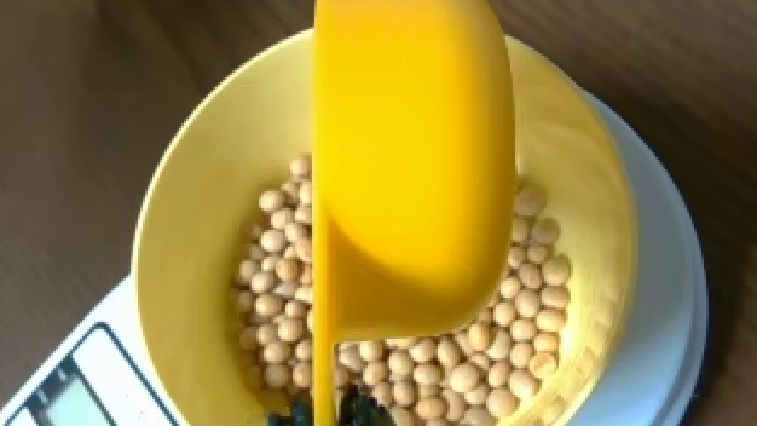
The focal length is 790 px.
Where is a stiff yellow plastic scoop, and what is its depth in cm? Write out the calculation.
Pixel: (409, 66)
Edge pixels: (312, 180), (512, 182)
Size in the image = √((512 − 312)² + (182 − 180)²) = 200 px
True size ≈ 2.7 cm
Depth = focal length × true size / size in the image = 790 × 2.7 / 200 = 10.7 cm
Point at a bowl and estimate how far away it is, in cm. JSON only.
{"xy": [238, 141], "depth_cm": 21.9}
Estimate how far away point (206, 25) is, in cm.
33.2
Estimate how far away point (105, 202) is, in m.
0.32
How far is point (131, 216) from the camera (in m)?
0.31
